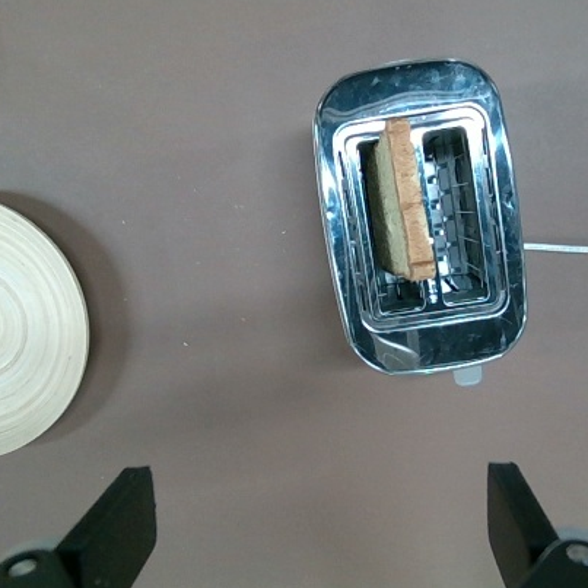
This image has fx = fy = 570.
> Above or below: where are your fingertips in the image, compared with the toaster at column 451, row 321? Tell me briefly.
In the image, the fingertips are below the toaster at column 451, row 321.
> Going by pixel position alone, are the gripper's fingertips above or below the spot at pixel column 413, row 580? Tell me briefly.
In the image, the gripper's fingertips are above the spot at pixel column 413, row 580.
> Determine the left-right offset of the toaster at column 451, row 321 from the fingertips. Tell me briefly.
About 8.7 centimeters right, I think.
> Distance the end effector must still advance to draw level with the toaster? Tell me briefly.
Still 28.5 centimeters.
